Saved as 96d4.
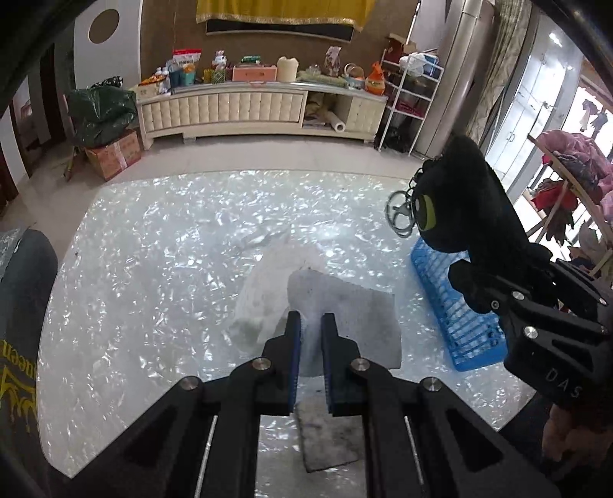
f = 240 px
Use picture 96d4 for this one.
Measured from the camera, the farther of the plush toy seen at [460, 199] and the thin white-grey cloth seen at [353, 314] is the thin white-grey cloth.
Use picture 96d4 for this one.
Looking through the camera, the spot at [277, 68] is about 105 centimetres away.
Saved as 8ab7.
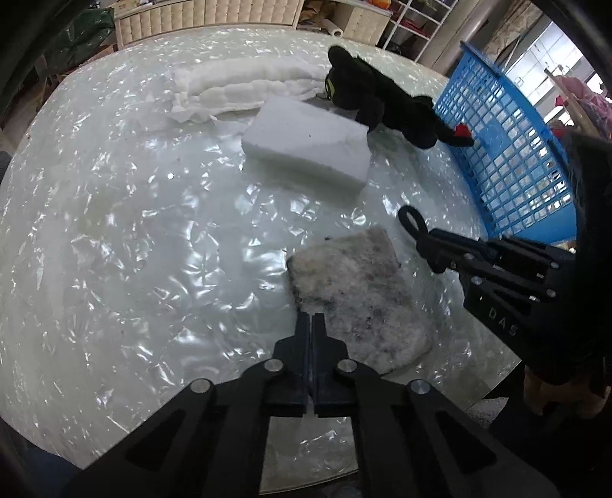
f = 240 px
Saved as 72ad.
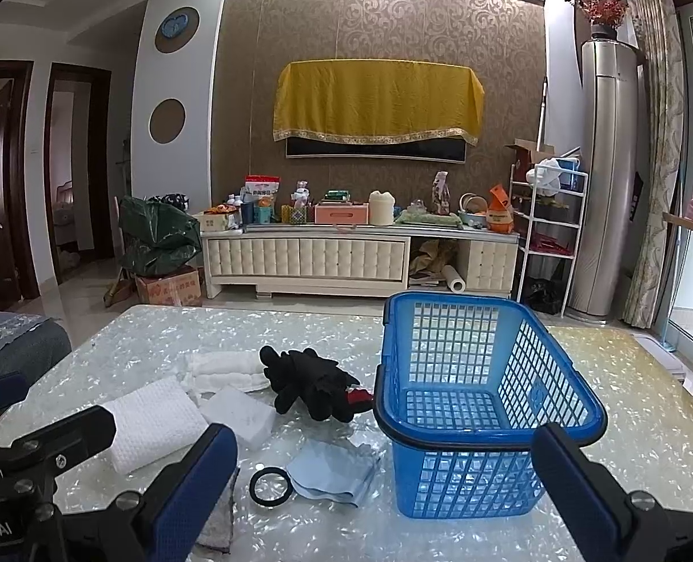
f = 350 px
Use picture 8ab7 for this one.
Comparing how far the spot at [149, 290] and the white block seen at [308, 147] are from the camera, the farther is the white block seen at [308, 147].
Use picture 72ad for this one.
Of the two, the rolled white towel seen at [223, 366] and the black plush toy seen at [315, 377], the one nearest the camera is the black plush toy.
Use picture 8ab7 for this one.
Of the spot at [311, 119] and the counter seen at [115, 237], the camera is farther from the spot at [311, 119].
